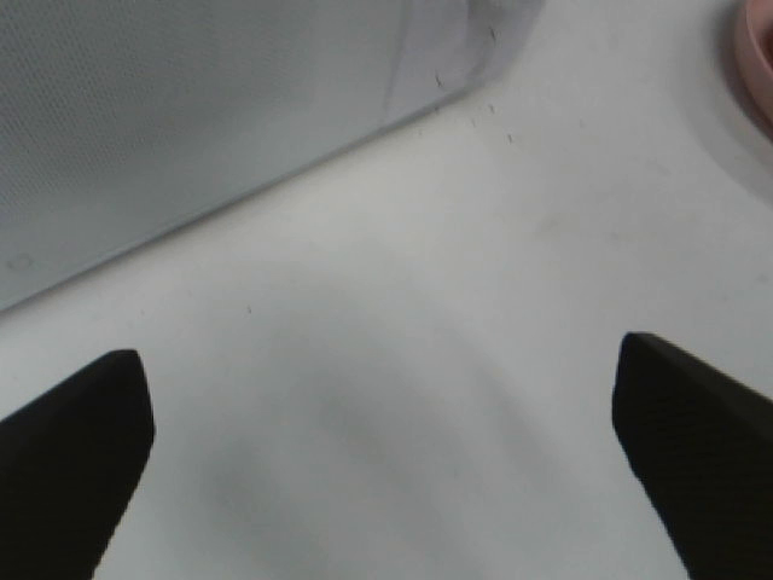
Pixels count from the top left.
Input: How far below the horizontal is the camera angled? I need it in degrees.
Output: about 65°
